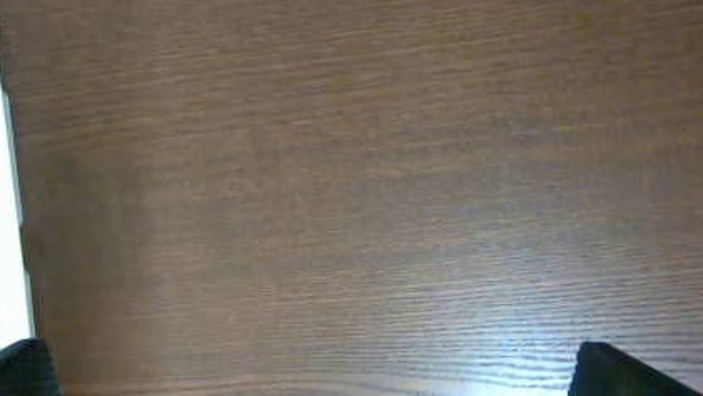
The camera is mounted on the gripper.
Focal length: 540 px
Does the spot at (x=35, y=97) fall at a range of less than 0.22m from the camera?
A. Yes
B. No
B
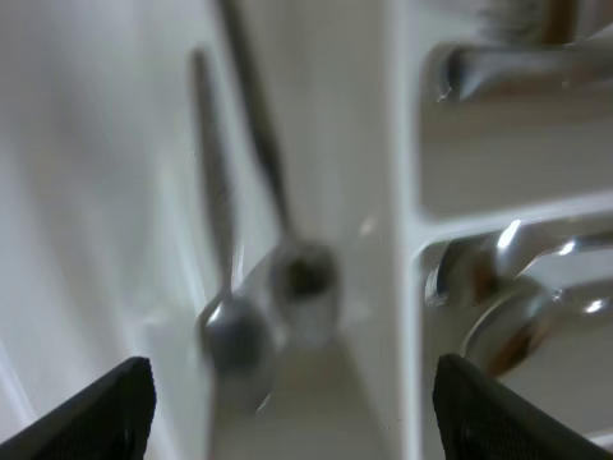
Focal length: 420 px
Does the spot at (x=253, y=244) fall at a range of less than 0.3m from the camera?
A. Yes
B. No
A
